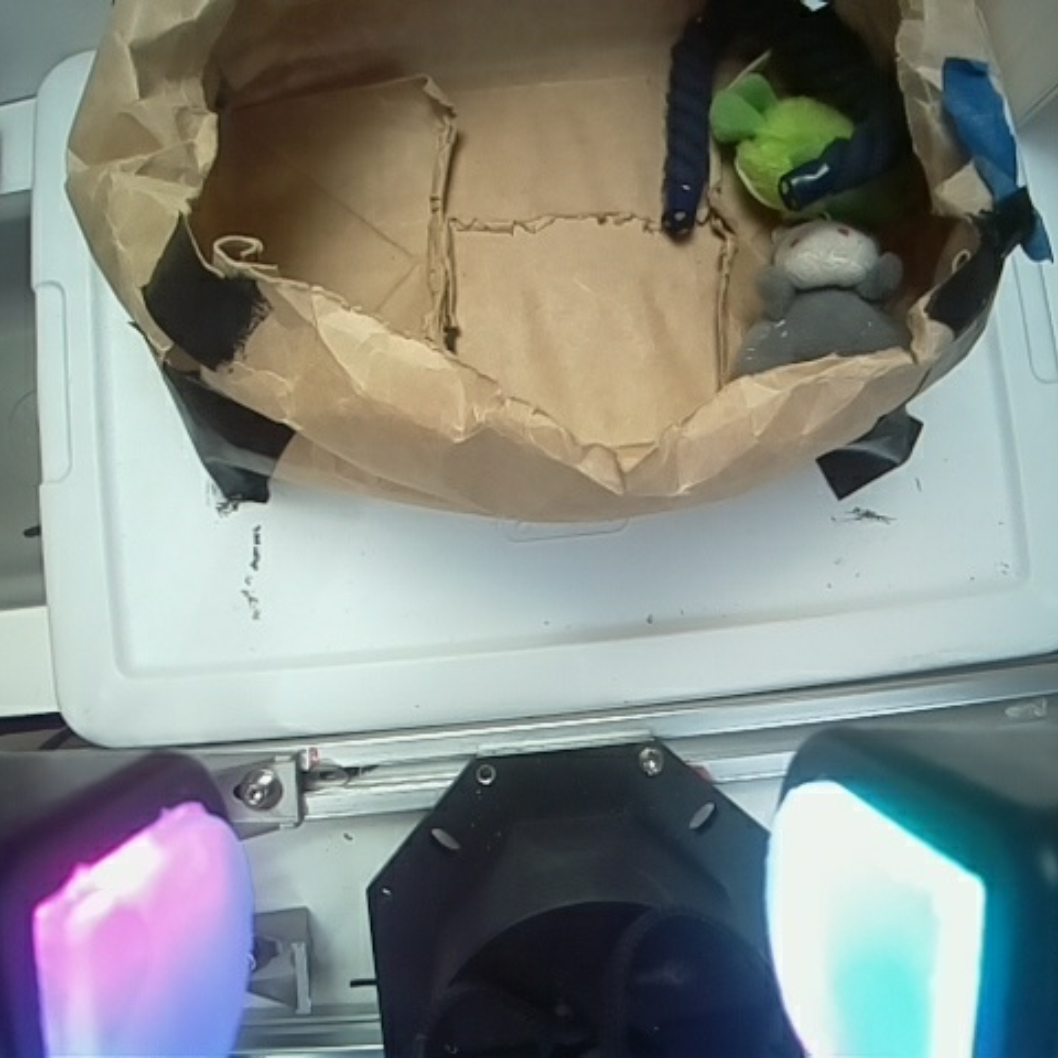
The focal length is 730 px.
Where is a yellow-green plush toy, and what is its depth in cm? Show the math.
Location: (779, 133)
Edges: (736, 170), (797, 98)
Span in pixels = sqrt((797 - 736)^2 + (170 - 98)^2) = 94 px
True span: about 3.3 cm
Depth = focal length * true span / span in pixels = 730 * 3.3 / 94 = 25.6 cm
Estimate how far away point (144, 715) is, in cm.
27.2
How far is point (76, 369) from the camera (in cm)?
28.5
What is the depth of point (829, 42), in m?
0.24
